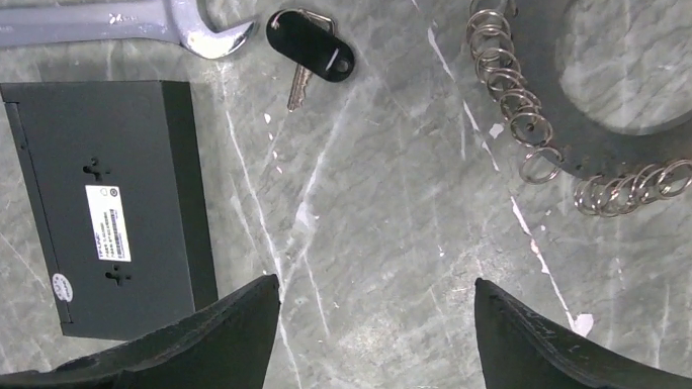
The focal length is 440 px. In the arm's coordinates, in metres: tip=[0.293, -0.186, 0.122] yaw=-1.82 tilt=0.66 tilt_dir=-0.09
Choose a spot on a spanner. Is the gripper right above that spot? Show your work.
Spanner: pixel (163, 16)
Where the gripper would land: (406, 220)
Gap right in the image ≈ -0.133 m
Gap up in the image ≈ 0.110 m
Image right, in the arm's axes = (cos(yaw), sin(yaw)) = (cos(-1.82), sin(-1.82)) = (-0.247, -0.969)
Image up, in the arm's axes = (-sin(yaw), cos(yaw)) = (0.969, -0.247)
Move = gap right × image right + gap up × image up = -0.133 × (-0.247, -0.969) + 0.110 × (0.969, -0.247) = (0.139, 0.102) m
Goal = tip + move = (0.293, -0.186) + (0.139, 0.102) = (0.432, -0.084) m
Distance to move = √(0.139² + 0.102²) = 0.172 m
Lined up (within 0.02 m)? 0.172 ≥ 0.02, so no
